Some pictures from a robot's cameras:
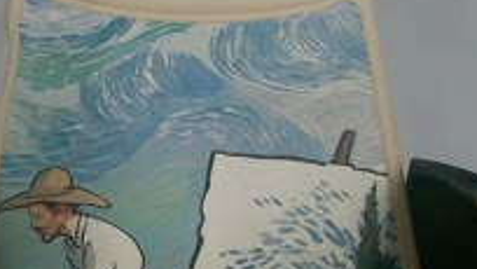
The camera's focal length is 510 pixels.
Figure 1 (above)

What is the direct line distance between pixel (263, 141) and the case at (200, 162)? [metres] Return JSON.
{"answer_m": 0.012}
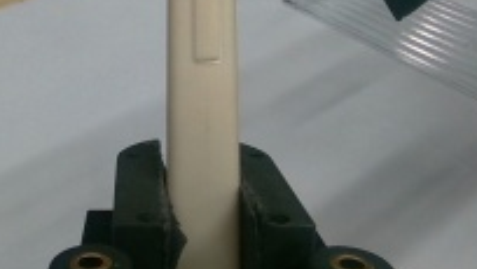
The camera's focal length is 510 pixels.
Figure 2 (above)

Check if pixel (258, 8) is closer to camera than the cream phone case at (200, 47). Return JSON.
{"answer": false}
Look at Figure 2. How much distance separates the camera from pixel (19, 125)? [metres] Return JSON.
{"answer_m": 0.273}
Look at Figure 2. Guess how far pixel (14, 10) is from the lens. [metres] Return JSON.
{"answer_m": 0.362}
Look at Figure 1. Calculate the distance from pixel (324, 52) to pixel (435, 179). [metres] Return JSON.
{"answer_m": 0.032}
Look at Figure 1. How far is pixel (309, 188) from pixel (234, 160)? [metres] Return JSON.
{"answer_m": 0.014}
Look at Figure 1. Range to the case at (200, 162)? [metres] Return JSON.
{"answer_m": 0.091}
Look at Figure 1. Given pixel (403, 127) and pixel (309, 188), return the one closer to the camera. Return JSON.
{"answer": "pixel (309, 188)"}
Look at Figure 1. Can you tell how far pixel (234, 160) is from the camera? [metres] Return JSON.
{"answer_m": 0.092}
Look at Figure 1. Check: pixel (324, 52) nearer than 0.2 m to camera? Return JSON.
{"answer": true}
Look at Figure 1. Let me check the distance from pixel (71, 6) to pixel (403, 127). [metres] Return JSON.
{"answer_m": 0.174}
